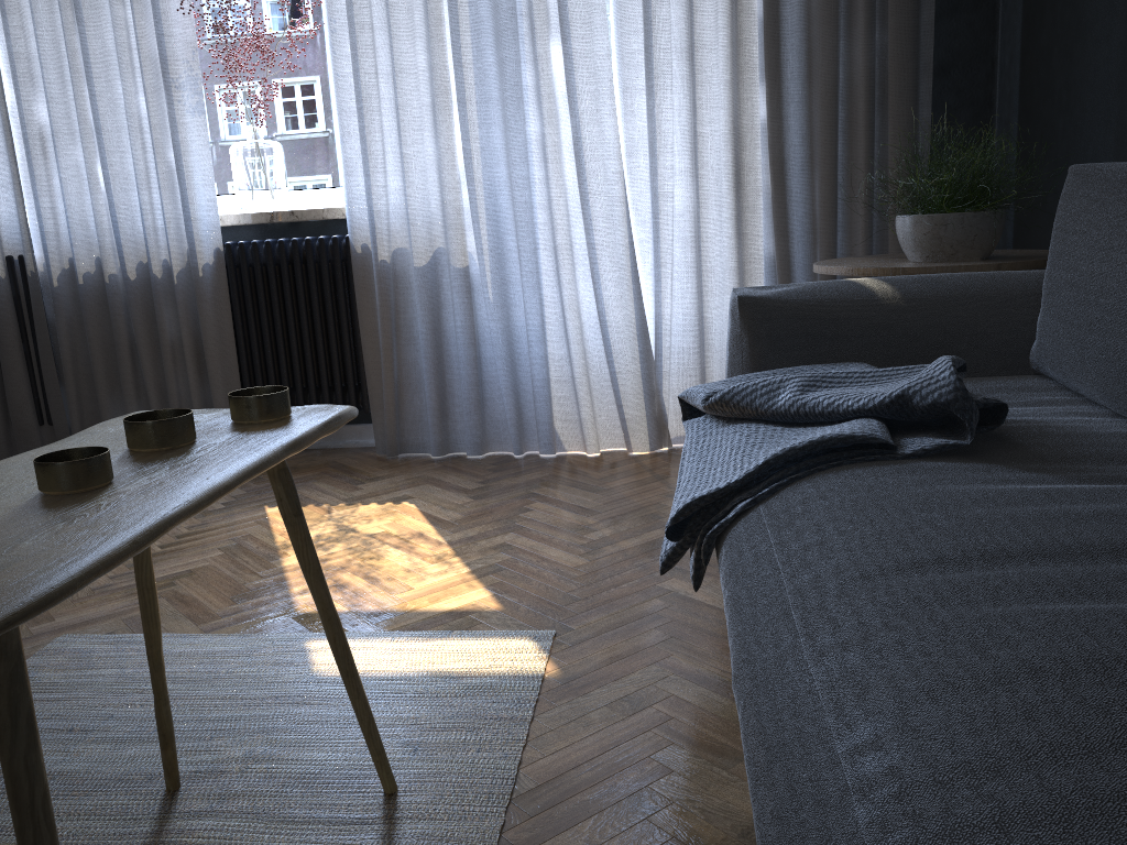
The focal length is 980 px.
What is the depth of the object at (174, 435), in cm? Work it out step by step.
Edge pixels: (37, 479), (289, 389)
True size ≈ 28.6 cm
Apparent size = √((289 − 37)² + (479 − 389)²) = 268 px
Depth = focal length × true size ÷ apparent size = 980 × 28.6 ÷ 268 = 104.6 cm
